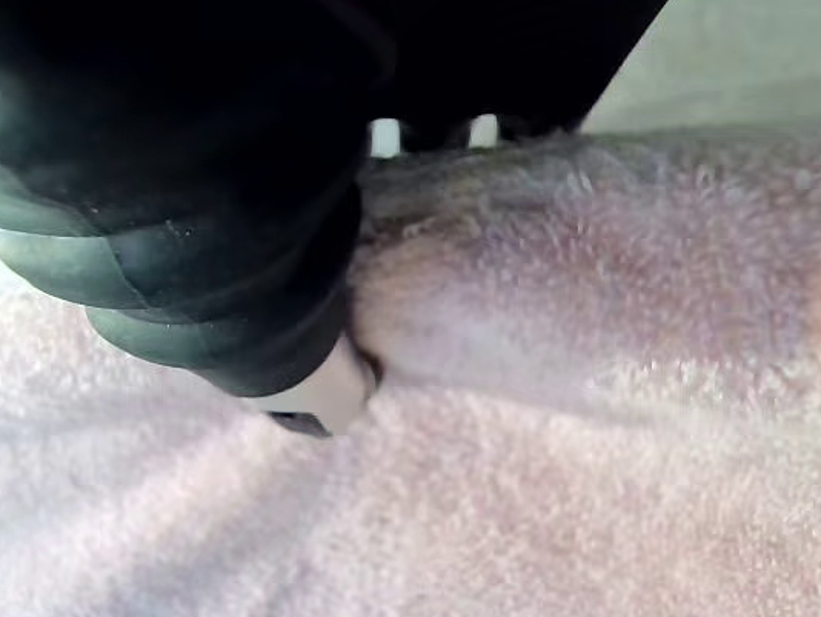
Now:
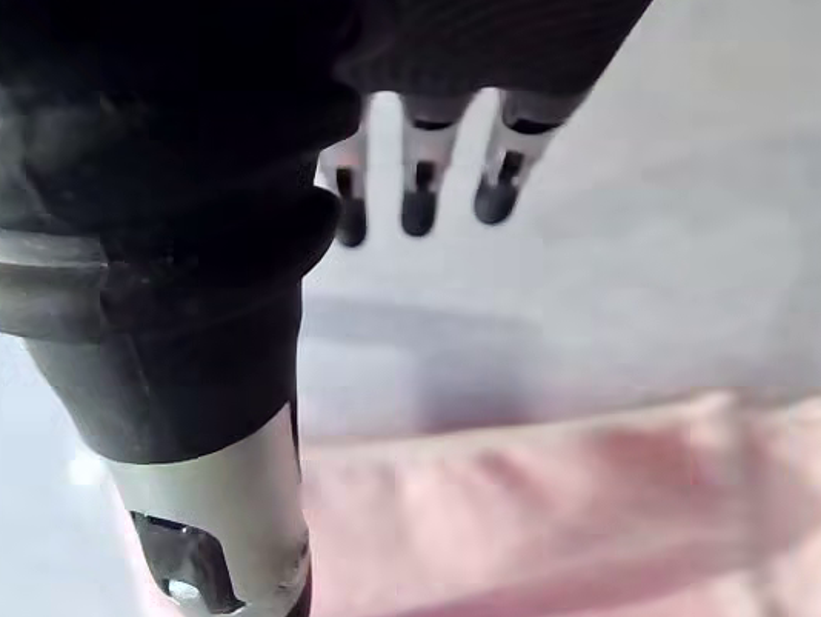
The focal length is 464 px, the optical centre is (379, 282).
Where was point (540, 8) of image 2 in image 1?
on the gripper
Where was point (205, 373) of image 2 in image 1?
on the gripper
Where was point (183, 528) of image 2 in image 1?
on the gripper
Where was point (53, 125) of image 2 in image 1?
on the gripper
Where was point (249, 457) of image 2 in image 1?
on the gripper
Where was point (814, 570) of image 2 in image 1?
out of view
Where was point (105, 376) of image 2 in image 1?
on the gripper
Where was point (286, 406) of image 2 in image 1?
on the gripper
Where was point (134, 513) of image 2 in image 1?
on the gripper
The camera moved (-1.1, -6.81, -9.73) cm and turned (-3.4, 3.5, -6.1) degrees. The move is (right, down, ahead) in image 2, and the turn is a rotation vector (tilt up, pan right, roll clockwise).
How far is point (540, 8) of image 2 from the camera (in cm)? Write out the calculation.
In image 1: it moves with the camera, so can't triangulate
Depth ≈ 7.0 cm
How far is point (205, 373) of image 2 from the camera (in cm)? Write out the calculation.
In image 1: it moves with the camera, so can't triangulate
Depth ≈ 6.3 cm
